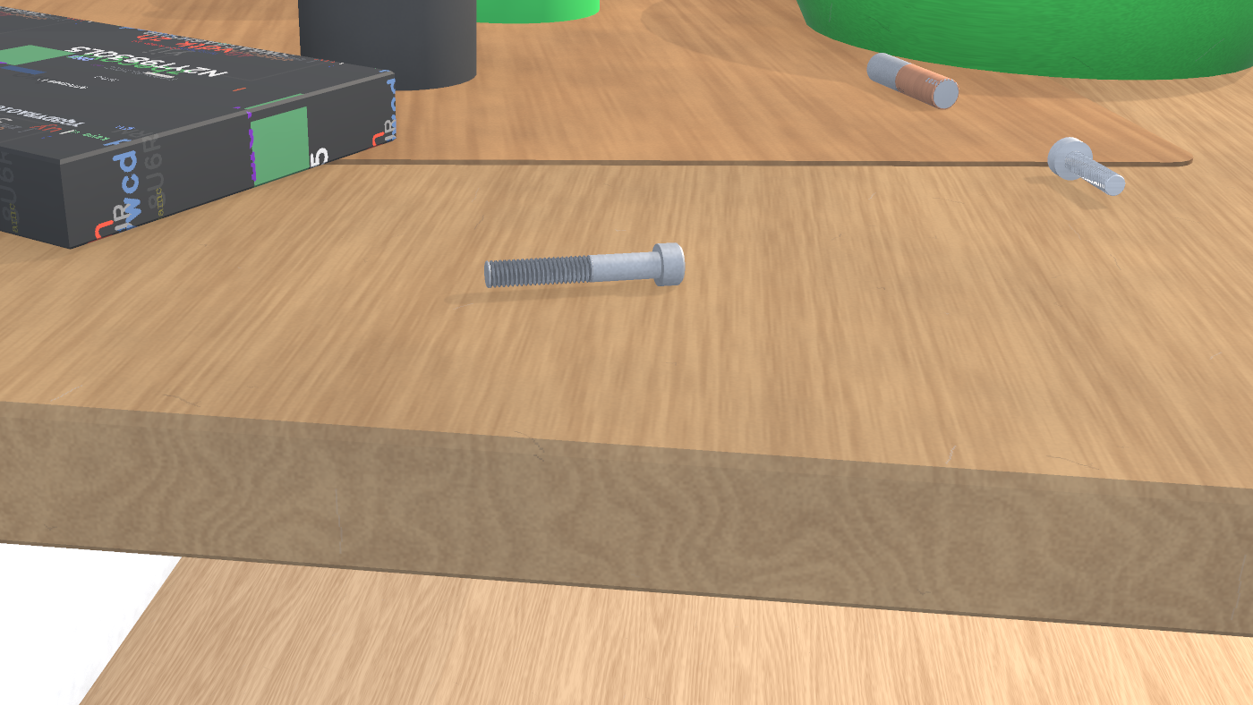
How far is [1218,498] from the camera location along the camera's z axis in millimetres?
232

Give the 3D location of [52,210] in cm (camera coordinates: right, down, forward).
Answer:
(-12.5, -3.1, 30.8)

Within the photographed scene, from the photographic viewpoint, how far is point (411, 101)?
0.452 m

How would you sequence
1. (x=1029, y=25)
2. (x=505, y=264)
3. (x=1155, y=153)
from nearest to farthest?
(x=505, y=264), (x=1155, y=153), (x=1029, y=25)

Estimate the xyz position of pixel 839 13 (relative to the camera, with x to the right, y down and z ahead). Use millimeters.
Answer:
(85, -136, 566)

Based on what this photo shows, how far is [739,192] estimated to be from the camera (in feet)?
1.239

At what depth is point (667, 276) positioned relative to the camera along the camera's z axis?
304 mm

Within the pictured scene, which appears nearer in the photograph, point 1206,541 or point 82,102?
point 1206,541

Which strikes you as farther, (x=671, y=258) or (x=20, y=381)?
(x=671, y=258)

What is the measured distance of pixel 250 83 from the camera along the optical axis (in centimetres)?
37.6

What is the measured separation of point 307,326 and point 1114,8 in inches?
13.70

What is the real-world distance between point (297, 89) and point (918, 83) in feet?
0.699

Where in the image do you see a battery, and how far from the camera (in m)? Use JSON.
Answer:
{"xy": [913, 80], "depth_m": 0.479}

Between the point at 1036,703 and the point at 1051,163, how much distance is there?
130.1 cm

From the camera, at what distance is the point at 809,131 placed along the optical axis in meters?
0.438

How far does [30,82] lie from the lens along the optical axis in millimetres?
366

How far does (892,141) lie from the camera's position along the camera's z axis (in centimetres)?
42.9

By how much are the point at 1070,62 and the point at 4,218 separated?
14.83 inches
